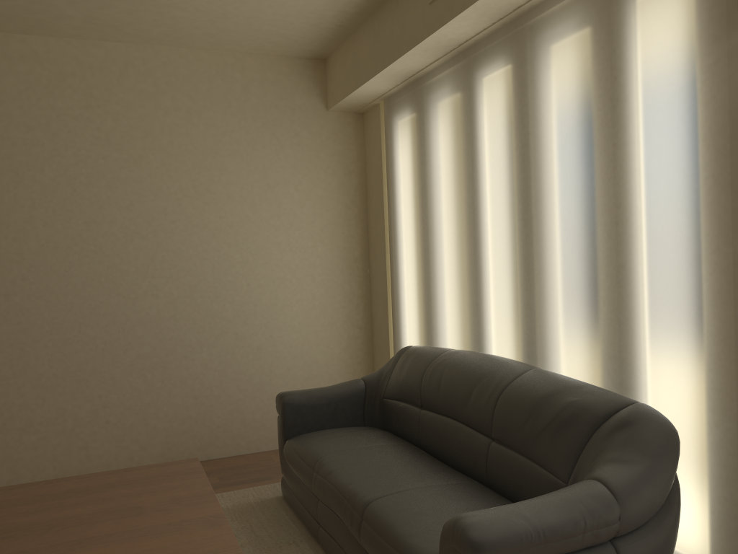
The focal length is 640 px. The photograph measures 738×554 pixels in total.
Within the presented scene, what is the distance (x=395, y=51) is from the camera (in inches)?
150

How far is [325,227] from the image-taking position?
5024mm

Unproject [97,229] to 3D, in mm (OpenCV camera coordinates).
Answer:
(-1870, -330, 4405)

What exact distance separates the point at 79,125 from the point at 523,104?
2997 mm

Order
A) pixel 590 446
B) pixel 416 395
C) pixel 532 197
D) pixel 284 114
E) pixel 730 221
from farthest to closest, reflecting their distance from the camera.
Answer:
pixel 284 114 > pixel 416 395 > pixel 532 197 > pixel 590 446 > pixel 730 221

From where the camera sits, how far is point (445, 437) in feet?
10.2

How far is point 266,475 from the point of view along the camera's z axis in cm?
430

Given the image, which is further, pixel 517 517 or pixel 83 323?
pixel 83 323

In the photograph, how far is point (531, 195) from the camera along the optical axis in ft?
10.2

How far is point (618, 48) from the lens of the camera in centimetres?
255

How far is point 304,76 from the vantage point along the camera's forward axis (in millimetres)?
4950

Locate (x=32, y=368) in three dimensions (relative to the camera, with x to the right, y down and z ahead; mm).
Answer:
(-2248, 613, 4264)

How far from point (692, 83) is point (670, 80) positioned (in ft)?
0.33

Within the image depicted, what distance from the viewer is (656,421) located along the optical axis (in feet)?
7.20

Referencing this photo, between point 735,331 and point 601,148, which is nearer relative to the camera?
point 735,331

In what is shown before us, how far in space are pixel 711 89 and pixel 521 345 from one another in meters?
1.52

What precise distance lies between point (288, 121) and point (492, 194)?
2089 millimetres

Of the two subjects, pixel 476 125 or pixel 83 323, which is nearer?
pixel 476 125

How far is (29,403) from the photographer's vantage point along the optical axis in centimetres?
426

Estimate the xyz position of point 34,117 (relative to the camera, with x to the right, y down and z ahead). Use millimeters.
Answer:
(-2228, -1058, 4255)

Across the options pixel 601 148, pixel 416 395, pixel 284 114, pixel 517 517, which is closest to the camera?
pixel 517 517

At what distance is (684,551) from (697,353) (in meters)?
0.75

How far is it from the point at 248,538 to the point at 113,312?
1.96 metres
